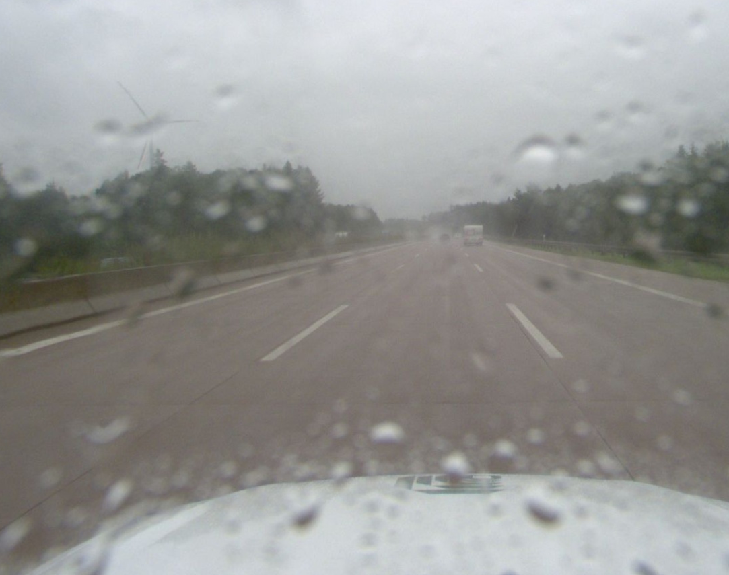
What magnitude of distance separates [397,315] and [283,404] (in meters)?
6.09

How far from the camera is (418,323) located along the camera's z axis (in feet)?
36.1

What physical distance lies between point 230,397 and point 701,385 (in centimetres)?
444

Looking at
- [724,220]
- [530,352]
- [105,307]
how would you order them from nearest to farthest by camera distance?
[530,352]
[105,307]
[724,220]

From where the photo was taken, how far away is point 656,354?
7.61 metres

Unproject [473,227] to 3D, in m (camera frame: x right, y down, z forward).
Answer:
(13.30, -7.08, 76.20)

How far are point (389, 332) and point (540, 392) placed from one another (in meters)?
4.26

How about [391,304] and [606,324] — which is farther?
[391,304]

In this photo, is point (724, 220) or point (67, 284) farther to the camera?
point (724, 220)

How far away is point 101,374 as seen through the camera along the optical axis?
7723 mm

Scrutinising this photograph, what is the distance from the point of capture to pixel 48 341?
10.2m

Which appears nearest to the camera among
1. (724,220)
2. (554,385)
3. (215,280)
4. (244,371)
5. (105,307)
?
(554,385)

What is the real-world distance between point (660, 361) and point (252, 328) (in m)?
6.53

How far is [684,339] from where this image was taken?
28.4ft

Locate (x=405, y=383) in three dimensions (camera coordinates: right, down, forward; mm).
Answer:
(458, 943, 6687)

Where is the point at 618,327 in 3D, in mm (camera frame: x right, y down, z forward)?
(4002, 622, 9876)

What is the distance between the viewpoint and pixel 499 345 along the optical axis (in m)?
8.68

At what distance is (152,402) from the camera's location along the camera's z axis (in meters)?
6.34

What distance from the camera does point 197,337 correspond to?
10.0 metres

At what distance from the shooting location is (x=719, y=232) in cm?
6140

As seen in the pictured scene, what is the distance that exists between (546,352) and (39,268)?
9.59 metres

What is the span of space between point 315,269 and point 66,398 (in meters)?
22.0

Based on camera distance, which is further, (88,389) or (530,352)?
(530,352)
